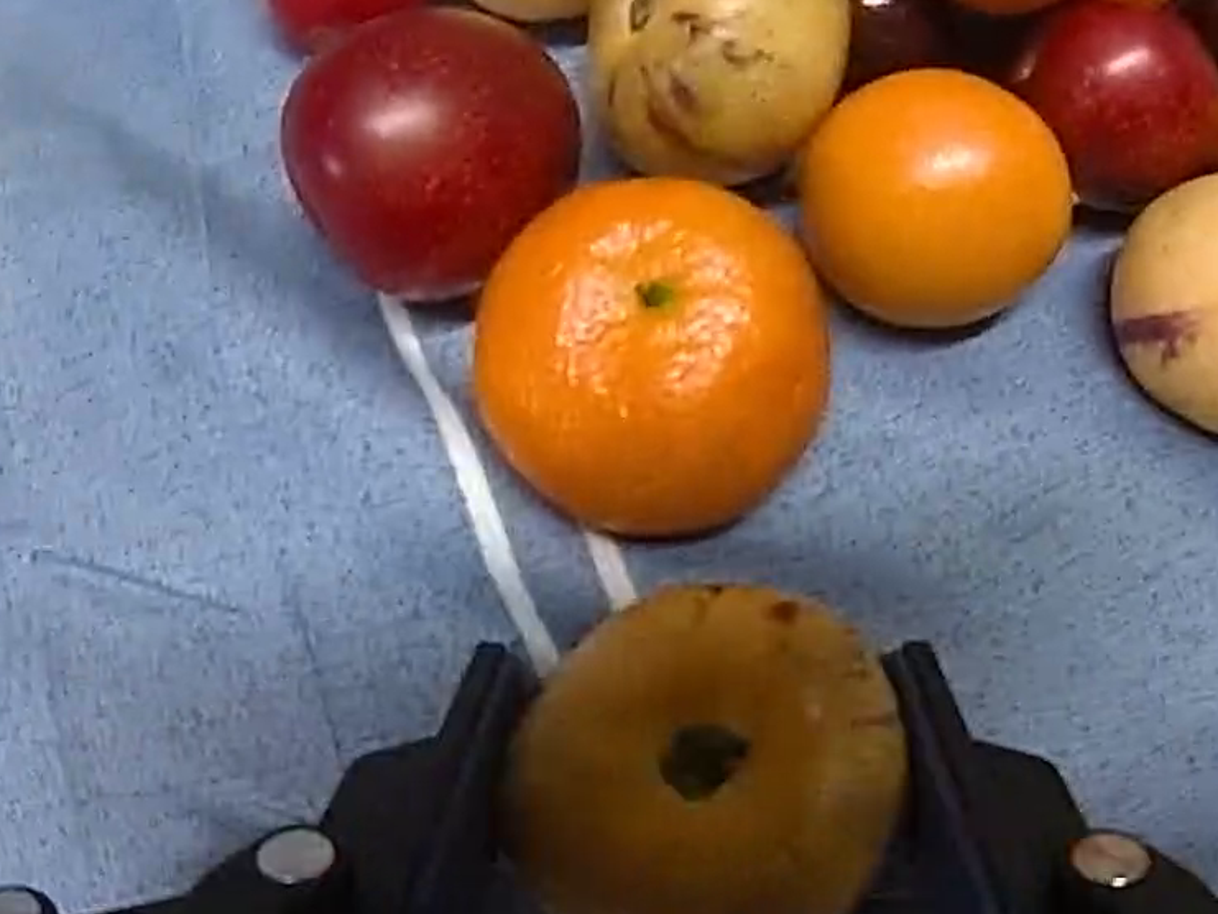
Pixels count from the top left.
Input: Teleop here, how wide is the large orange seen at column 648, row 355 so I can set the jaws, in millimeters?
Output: That'd be about 41 millimeters.
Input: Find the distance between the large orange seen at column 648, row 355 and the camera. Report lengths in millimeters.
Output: About 110 millimeters.
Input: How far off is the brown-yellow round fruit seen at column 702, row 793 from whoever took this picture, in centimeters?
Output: Depth: 9 centimeters.
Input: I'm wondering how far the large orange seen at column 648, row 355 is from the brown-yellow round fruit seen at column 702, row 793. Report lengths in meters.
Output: Approximately 0.05 meters.
